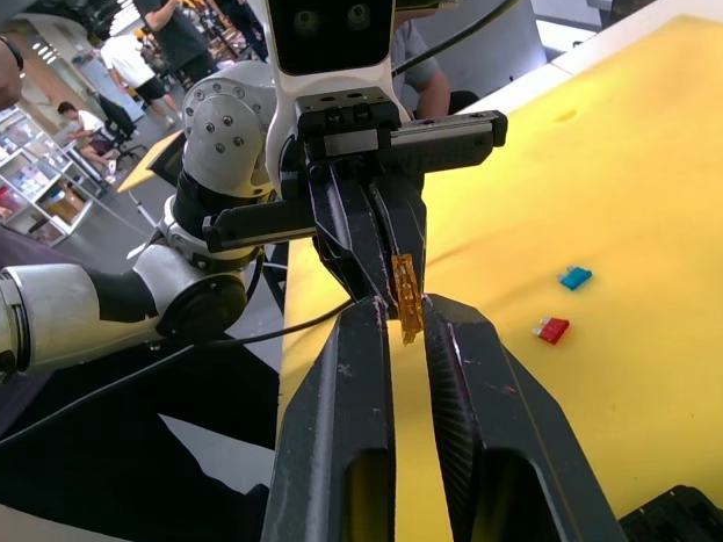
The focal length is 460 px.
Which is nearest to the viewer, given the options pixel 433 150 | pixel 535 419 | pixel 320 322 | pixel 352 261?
pixel 535 419

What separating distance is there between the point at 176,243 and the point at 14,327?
0.348 ft

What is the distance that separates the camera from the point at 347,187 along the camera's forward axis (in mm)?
144

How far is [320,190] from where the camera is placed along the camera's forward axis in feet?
0.512

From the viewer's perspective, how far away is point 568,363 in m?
0.274

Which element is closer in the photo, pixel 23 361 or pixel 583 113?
pixel 23 361

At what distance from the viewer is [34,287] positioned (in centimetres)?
26.9

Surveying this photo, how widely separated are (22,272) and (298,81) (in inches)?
8.60

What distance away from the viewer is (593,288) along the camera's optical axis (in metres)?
0.304

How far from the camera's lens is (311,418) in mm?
64

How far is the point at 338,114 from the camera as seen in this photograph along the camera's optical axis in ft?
0.510

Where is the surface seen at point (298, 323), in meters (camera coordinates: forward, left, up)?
(0.470, 0.065, -0.055)

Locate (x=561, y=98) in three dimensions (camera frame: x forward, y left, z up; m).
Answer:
(0.527, -0.235, 0.203)

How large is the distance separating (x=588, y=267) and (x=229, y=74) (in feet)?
0.876

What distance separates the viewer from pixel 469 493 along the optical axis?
6.2 cm

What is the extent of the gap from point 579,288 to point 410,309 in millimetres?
252

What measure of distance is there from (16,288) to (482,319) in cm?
29.0

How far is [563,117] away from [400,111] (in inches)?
15.62

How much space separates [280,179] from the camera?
0.624ft

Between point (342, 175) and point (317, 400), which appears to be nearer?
point (317, 400)

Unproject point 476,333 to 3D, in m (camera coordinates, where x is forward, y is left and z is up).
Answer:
(0.075, -0.019, -0.011)

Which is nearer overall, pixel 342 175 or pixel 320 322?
pixel 342 175

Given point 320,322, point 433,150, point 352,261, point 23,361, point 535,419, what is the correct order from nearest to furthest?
point 535,419 < point 352,261 < point 433,150 < point 23,361 < point 320,322
